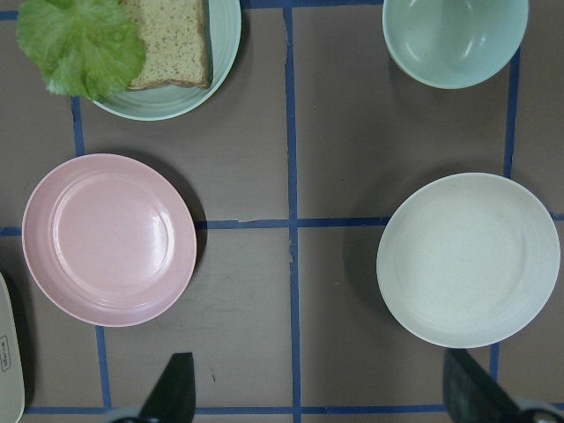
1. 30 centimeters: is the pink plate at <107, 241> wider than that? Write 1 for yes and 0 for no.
0
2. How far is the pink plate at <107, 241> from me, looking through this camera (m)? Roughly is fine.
Roughly 0.49 meters from the viewpoint.
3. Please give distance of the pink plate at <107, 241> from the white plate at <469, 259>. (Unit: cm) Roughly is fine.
About 43 centimeters.
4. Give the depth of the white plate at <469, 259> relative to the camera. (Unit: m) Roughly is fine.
Roughly 0.48 meters from the viewpoint.
